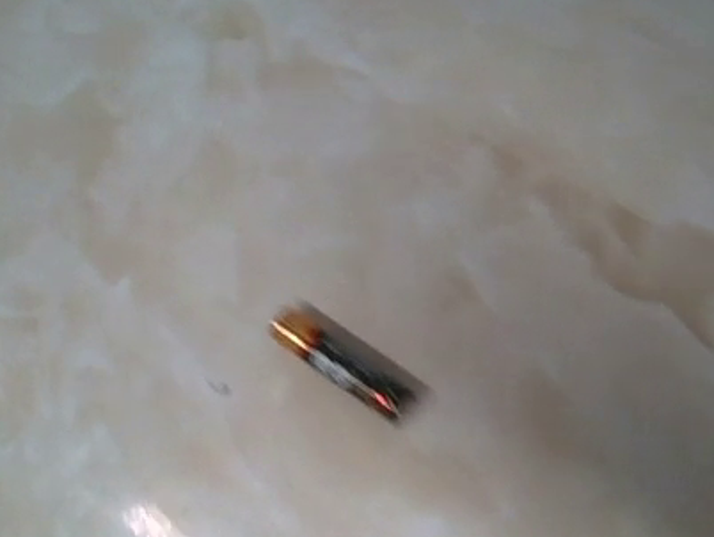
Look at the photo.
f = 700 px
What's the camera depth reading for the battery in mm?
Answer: approx. 189 millimetres
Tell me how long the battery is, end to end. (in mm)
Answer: approx. 45 millimetres
